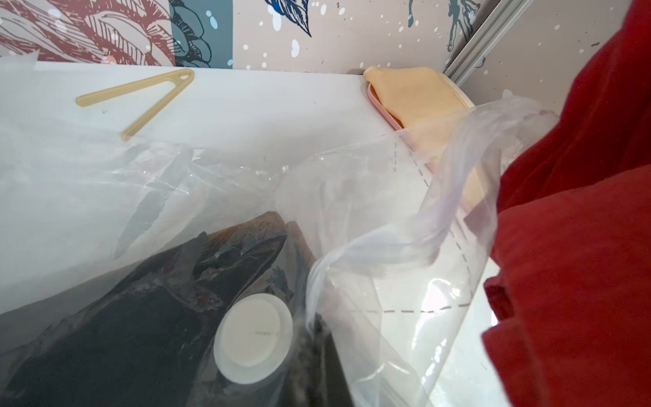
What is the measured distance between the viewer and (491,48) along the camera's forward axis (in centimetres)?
63.1

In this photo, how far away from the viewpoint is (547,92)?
563mm

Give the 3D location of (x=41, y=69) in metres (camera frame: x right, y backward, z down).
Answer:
(-0.334, -0.279, -0.147)

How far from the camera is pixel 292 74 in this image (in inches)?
17.76

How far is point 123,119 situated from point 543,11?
2.547ft

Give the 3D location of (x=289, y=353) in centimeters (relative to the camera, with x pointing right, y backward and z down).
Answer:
(-1.2, -8.9, 4.7)

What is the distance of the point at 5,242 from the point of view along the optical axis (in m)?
0.201

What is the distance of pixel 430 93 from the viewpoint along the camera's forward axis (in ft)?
1.909

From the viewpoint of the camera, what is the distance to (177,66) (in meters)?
0.388

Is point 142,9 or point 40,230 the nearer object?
point 40,230

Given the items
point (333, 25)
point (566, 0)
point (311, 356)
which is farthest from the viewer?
point (566, 0)

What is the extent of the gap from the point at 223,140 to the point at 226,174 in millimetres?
51

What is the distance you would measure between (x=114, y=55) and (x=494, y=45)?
768 millimetres

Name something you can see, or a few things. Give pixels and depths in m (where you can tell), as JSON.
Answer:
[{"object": "round white valve disc", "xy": [253, 338]}, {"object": "black folded trousers", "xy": [122, 343]}, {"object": "pale peach flat mat", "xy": [406, 90], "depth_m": 0.552}]

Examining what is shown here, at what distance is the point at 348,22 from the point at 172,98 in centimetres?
34.4

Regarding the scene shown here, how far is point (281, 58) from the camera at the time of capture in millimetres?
463

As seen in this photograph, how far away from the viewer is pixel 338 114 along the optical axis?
0.442m

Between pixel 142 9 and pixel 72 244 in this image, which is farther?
pixel 142 9
